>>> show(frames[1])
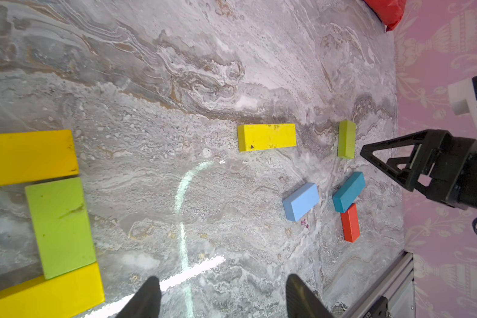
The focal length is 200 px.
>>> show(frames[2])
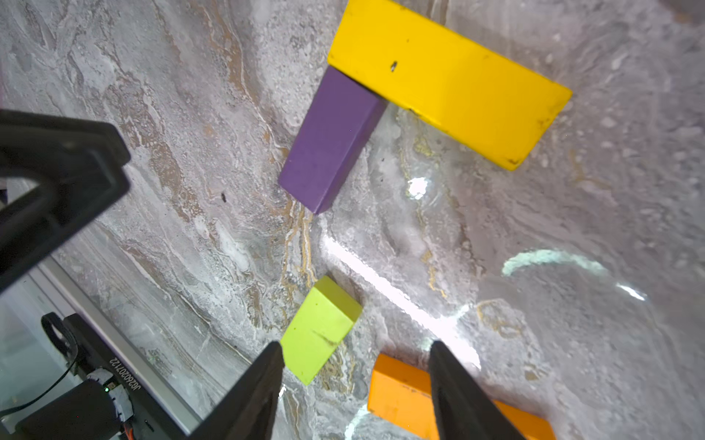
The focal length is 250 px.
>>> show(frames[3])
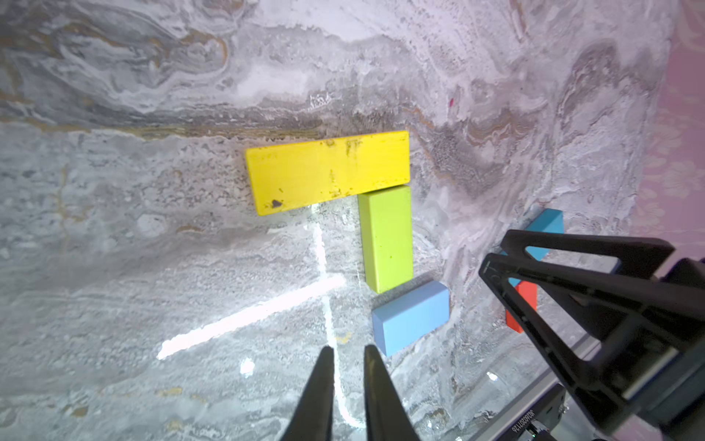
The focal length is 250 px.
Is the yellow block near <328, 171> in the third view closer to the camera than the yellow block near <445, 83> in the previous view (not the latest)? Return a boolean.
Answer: false
